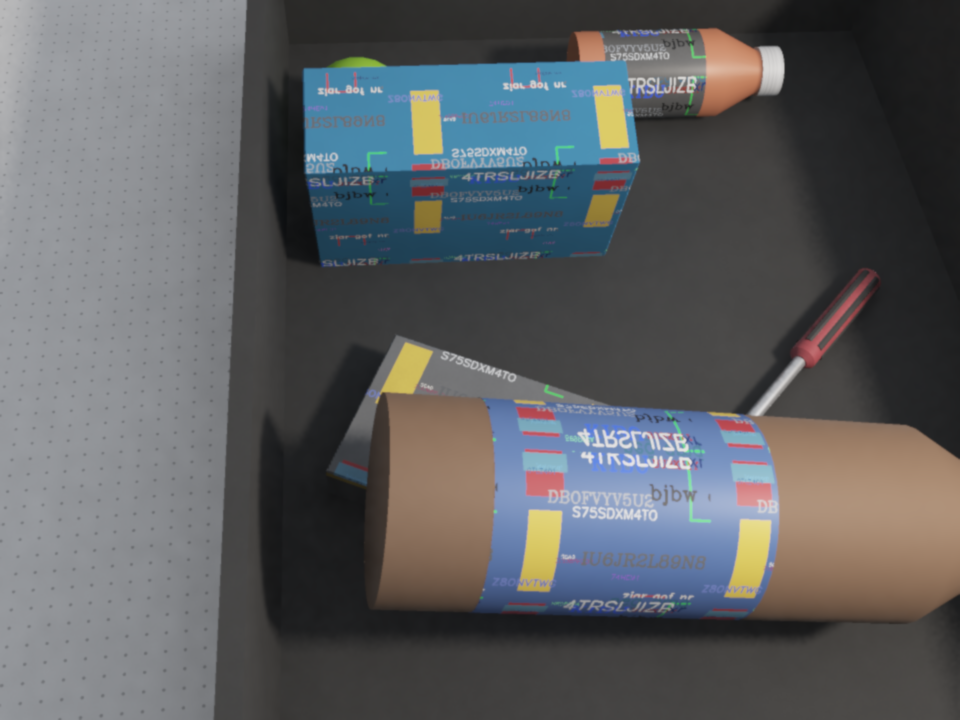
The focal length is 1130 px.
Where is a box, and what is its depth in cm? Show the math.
Pixel: (467, 160)
Edges: (305, 167), (638, 159)
Size in pixels = sqrt((638 - 305)**2 + (167 - 159)**2) = 333 px
Real size ~ 16.2 cm
Depth = focal length * real size / size in pixels = 1130 * 16.2 / 333 = 55.0 cm
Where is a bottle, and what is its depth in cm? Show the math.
Pixel: (683, 68)
Edges: (674, 29), (676, 116)
Size in pixels = sqrt((676 - 674)**2 + (116 - 29)**2) = 87 px
Real size ~ 5.2 cm
Depth = focal length * real size / size in pixels = 1130 * 5.2 / 87 = 67.5 cm
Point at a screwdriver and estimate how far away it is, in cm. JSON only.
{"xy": [823, 333], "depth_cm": 61.1}
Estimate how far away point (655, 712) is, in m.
0.51
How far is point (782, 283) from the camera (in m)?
0.65
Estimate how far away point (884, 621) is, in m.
0.48
